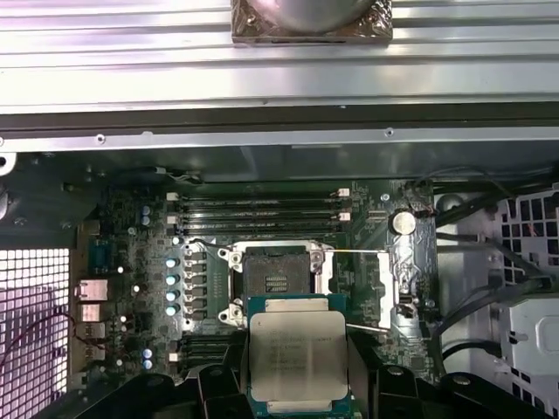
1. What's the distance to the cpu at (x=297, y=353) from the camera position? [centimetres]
15.3 cm.
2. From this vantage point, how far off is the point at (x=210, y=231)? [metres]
0.309 m.
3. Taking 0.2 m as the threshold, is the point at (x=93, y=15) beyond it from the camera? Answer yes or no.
Yes.
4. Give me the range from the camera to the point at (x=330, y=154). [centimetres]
22.9 cm.
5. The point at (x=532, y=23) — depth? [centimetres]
33.9 cm.
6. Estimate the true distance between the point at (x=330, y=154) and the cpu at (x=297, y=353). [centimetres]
12.8 cm.
